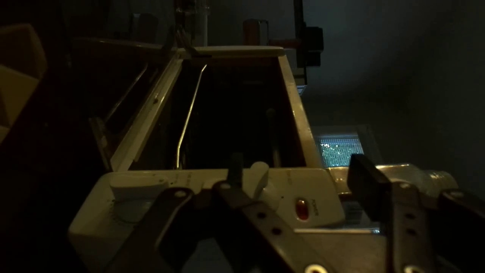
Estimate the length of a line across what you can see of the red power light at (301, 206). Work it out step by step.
Actual span ~ 1.6 cm
Edges: (300, 197), (303, 220)
Apparent span = sqrt((303 - 300)**2 + (220 - 197)**2) = 23 px
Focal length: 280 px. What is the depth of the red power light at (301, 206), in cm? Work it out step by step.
Distance = focal length * actual span / apparent span = 280 * 1.6 / 23 = 19.5 cm
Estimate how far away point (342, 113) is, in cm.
280.8
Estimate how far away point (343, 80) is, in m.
2.65
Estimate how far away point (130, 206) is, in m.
0.18
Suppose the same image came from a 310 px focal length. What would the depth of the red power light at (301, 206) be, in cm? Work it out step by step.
Distance = focal length * actual span / apparent span = 310 * 1.6 / 23 = 21.6 cm
